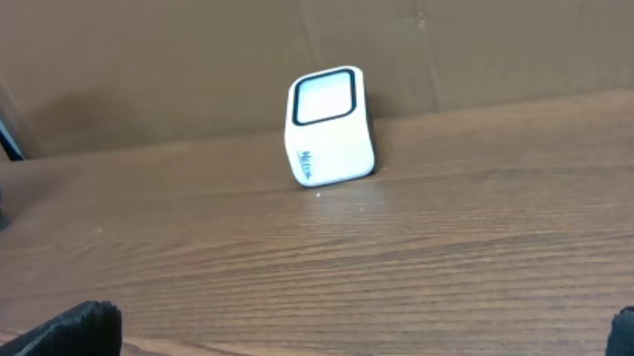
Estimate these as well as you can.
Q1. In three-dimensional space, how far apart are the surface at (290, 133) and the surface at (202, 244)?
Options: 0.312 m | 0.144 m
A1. 0.144 m

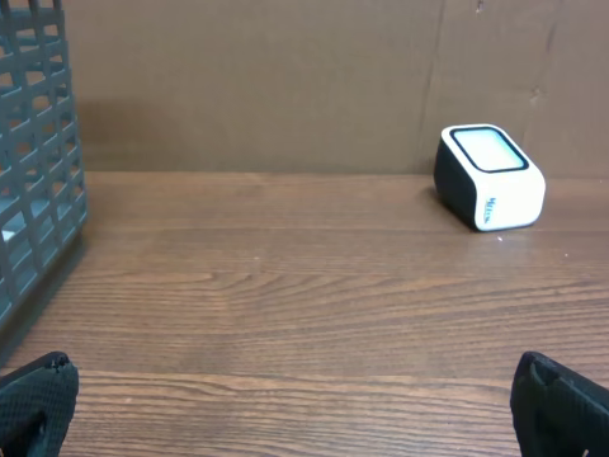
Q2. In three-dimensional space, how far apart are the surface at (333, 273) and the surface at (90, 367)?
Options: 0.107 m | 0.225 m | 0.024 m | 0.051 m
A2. 0.225 m

